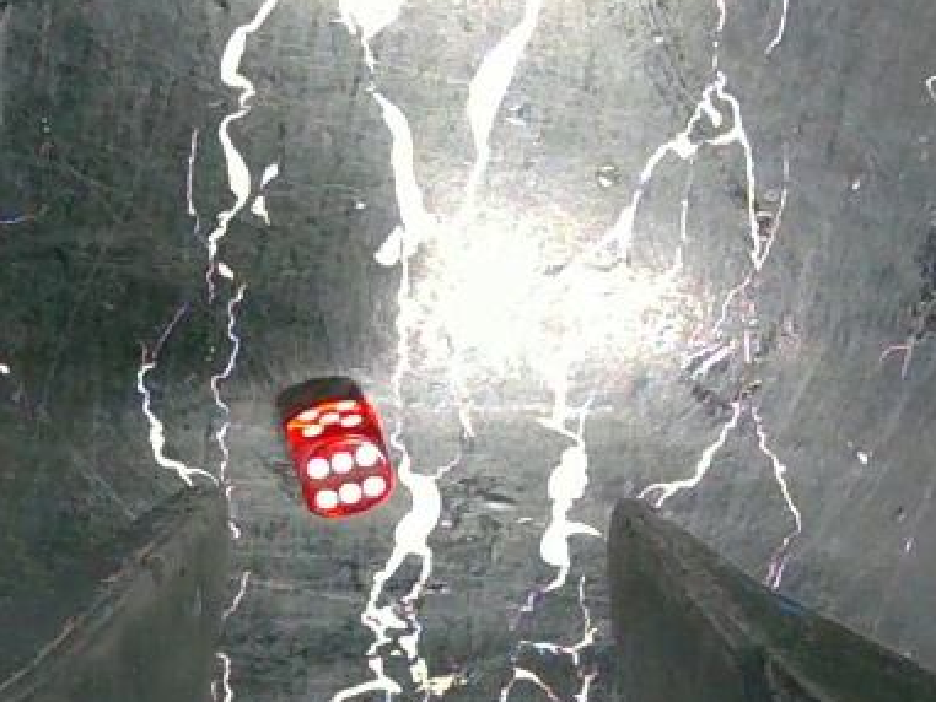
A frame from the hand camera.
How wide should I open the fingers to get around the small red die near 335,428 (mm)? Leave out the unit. 17
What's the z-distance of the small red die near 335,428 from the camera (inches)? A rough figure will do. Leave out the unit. 8
